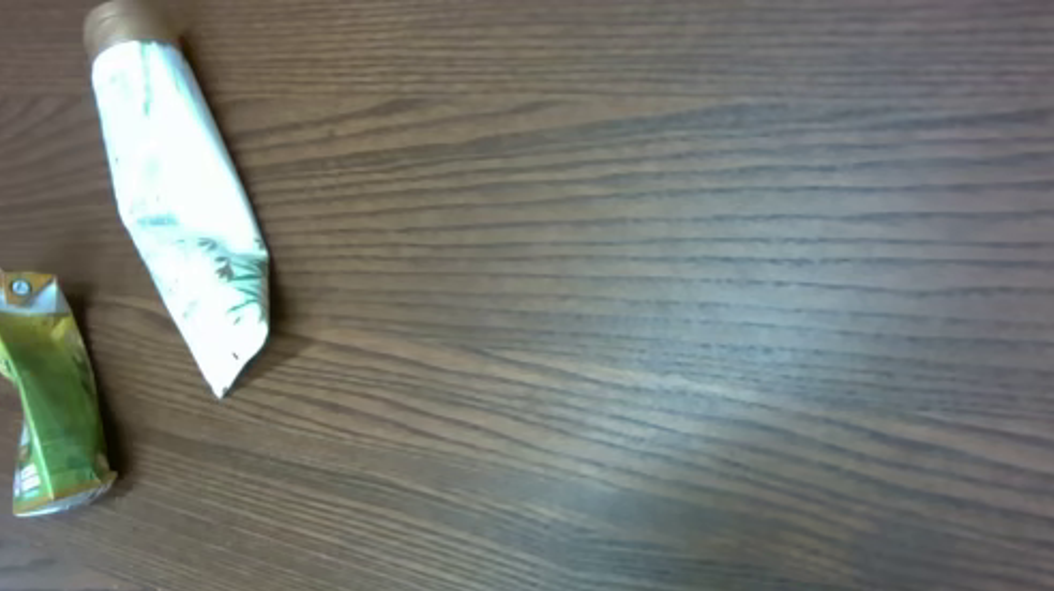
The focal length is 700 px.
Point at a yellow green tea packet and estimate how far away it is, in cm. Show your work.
Pixel: (20, 320)
Endpoints: (10, 272), (68, 505)
Apparent size = √((68 − 10)² + (505 − 272)²) = 240 px
True size ≈ 13.1 cm
Distance from the camera = focal length × true size ÷ apparent size = 700 × 13.1 ÷ 240 = 38.2 cm
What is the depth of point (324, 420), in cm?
36.1
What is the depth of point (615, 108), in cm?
31.4
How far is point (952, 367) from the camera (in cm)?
26.6
